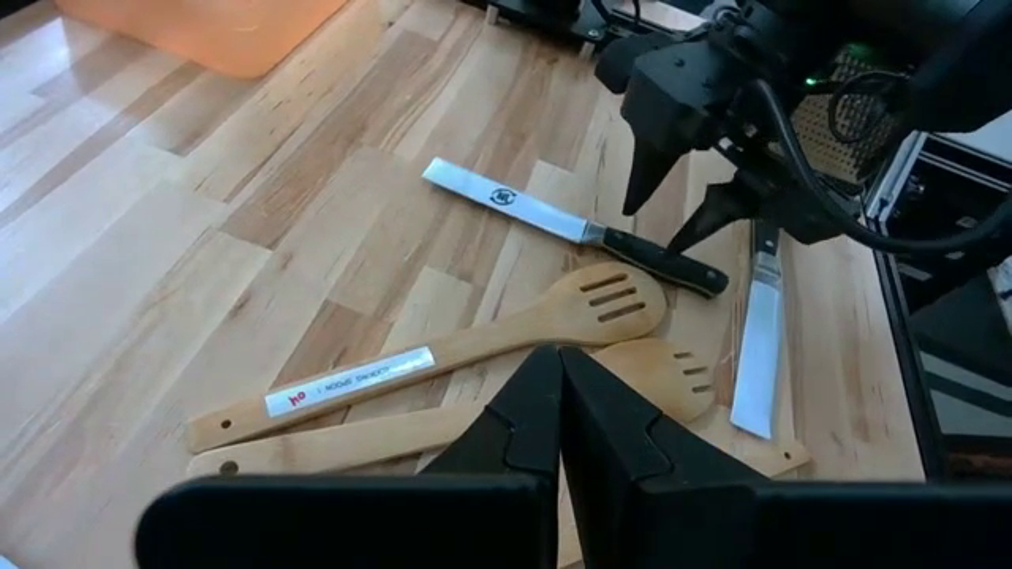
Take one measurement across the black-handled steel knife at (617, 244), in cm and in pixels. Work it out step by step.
Actual span ~ 24.0 cm
Opposite edges: (428, 167), (724, 288)
Span in pixels = sqrt((724 - 428)**2 + (288 - 167)**2) = 320 px
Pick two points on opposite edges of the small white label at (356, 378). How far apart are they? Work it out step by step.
Actual span ~ 9.2 cm
Opposite edges: (265, 408), (432, 354)
Span in pixels = sqrt((432 - 265)**2 + (408 - 354)**2) = 176 px
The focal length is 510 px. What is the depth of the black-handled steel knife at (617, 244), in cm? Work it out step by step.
Distance from the camera = focal length * actual span / span in pixels = 510 * 24.0 / 320 = 38.2 cm
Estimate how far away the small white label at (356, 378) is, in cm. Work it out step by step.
Distance from the camera = focal length * actual span / span in pixels = 510 * 9.2 / 176 = 26.7 cm
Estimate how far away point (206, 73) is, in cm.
39.6
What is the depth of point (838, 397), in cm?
35.8
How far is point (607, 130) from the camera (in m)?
0.48
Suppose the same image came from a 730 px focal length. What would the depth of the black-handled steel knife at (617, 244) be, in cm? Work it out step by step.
Distance from the camera = focal length * actual span / span in pixels = 730 * 24.0 / 320 = 54.8 cm
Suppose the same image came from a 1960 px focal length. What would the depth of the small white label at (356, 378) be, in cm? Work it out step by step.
Distance from the camera = focal length * actual span / span in pixels = 1960 * 9.2 / 176 = 102.5 cm
